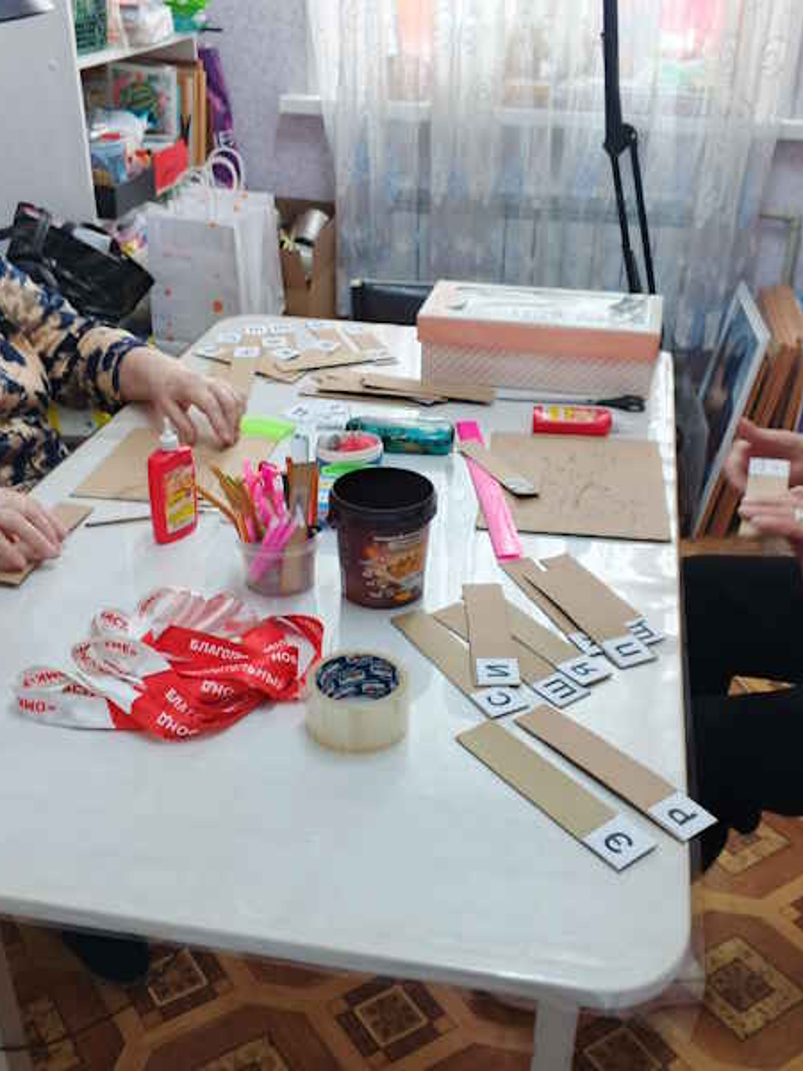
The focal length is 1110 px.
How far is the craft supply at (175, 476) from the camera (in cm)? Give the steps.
Edge pixels: (166, 422), (175, 542)
Actual size ≈ 14.2 cm
Size in the image = √((175 - 166)² + (542 - 422)²) = 120 px
Distance = focal length × actual size / size in the image = 1110 × 14.2 / 120 = 131.3 cm
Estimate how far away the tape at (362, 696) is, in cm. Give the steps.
Edge pixels: (304, 702), (407, 702)
Actual size ≈ 9.4 cm
Size in the image = 407 - 304 = 103 px
Distance = focal length × actual size / size in the image = 1110 × 9.4 / 103 = 101.3 cm
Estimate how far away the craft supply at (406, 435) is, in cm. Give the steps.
Edge pixels: (345, 428), (454, 434)
Actual size ≈ 15.4 cm
Size in the image = √((454 - 345)² + (434 - 428)²) = 109 px
Distance = focal length × actual size / size in the image = 1110 × 15.4 / 109 = 156.8 cm
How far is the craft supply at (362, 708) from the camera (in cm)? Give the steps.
Edge pixels: (304, 703), (408, 703)
Actual size ≈ 9.4 cm
Size in the image = 408 - 304 = 104 px
Distance = focal length × actual size / size in the image = 1110 × 9.4 / 104 = 100.3 cm
